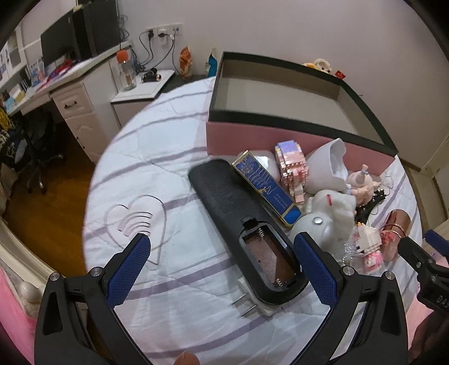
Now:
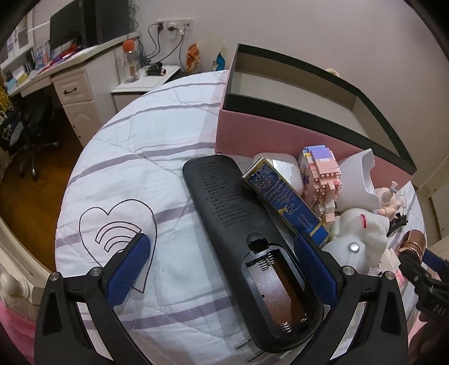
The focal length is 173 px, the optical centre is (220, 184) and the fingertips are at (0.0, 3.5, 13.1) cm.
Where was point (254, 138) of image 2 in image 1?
[237, 140]
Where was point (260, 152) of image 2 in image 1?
[243, 150]
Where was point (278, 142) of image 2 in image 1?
[257, 141]
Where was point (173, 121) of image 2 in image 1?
[172, 132]
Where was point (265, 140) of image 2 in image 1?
[246, 141]
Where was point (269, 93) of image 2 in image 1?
[252, 97]
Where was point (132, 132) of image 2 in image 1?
[140, 144]
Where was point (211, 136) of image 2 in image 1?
[203, 142]
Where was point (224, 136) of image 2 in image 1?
[213, 142]
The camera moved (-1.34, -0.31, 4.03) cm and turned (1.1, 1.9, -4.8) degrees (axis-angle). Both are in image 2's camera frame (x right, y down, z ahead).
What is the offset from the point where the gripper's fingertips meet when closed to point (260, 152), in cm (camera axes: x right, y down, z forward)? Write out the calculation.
Same point in image 1: (243, 150)
Lens distortion: small
Corrected for the turn = (243, 150) rotated by (-1.1, -1.9, 4.8) degrees = (240, 155)
Shift in x = 240 - 260 = -20 px
Pixels from centre = 240 - 220 = 20 px
Depth = (focal length * move right - pixels from centre * move ahead) / shift = (173 * (-1.34) - 20 * 4.03) / (-20) = (-231.82 - 80.6) / (-20) = -312.42 / (-20) = 15.6 cm
Right of the camera ~ 3.8 cm
Down from the camera ~ -3.0 cm
Offset = (right, down, depth) - fingertips = (3.8, -3.0, 15.6) - (0.0, 3.5, 13.1) = (3.8, -6.5, 2.5) cm
Between the fingers? no
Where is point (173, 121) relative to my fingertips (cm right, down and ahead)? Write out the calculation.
Same point in image 1: (172, 132)
Lens distortion: small
Corrected for the turn = (172, 132) rotated by (-1.1, -1.9, 4.8) degrees = (170, 131)
Shift in y = 131 - 121 = 10 px
Pixels from centre = 131 - 184 = -53 px
Depth = (focal length * move down - pixels from centre * move ahead) / shift = (173 * (-0.31) - (-53) * 4.03) / 10 = (-53.63 - (-213.59)) / 10 = 159.96 / 10 = 16.0 cm
Right of the camera ~ -4.7 cm
Down from the camera ~ -6.2 cm
Offset = (right, down, depth) - fingertips = (-4.7, -6.2, 16.0) - (0.0, 3.5, 13.1) = (-4.7, -9.7, 2.9) cm
Between the fingers? no
